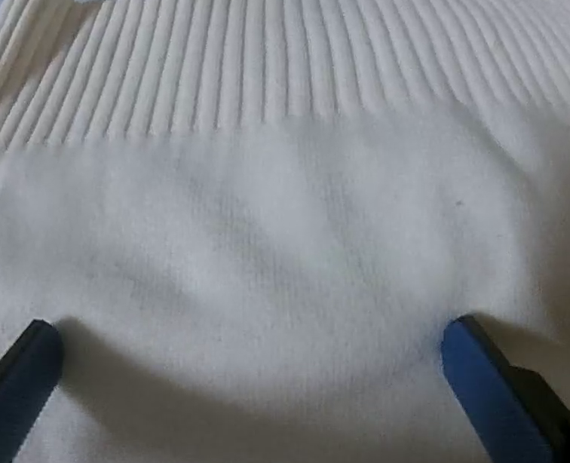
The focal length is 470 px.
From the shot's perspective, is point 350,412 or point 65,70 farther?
point 65,70

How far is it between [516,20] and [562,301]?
0.410ft

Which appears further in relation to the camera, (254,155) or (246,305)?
(254,155)

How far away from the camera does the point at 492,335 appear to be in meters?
0.106

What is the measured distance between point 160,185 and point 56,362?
59mm

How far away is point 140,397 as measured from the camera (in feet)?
0.341

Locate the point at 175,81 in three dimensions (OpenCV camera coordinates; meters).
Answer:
(-0.039, -0.053, 0.155)

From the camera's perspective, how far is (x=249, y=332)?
0.111m

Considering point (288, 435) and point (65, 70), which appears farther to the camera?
point (65, 70)

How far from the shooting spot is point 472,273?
0.373 ft

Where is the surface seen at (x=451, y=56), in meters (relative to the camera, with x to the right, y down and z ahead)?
(0.062, -0.062, 0.155)

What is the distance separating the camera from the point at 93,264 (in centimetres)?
11.8

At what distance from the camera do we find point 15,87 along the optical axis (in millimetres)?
149

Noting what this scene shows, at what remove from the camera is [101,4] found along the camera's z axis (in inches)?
7.15

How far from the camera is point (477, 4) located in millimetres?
173

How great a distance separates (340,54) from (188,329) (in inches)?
4.28

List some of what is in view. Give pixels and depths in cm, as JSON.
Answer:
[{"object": "white knitted sweater", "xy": [248, 218], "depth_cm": 12.6}]

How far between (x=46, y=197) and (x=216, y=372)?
0.074 metres
